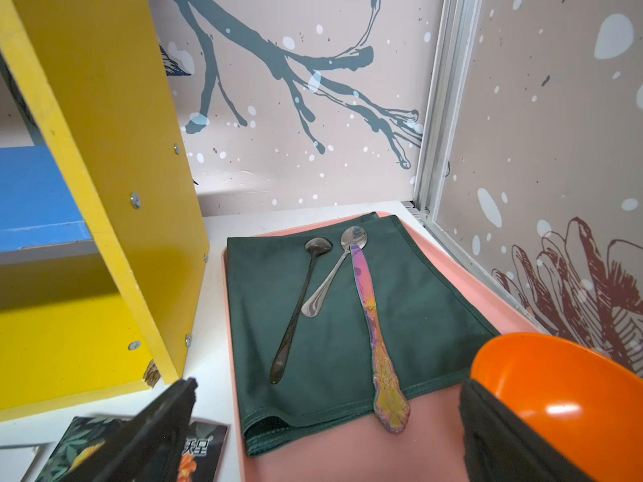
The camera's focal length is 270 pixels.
the iridescent knife @ (374, 334) left or right of hand: Right
end effector lateral offset to the green cloth @ (331, 317): 0.7cm right
forward distance from the jaw tips along the gripper's axis to the iridescent knife @ (374, 334): 12.5cm
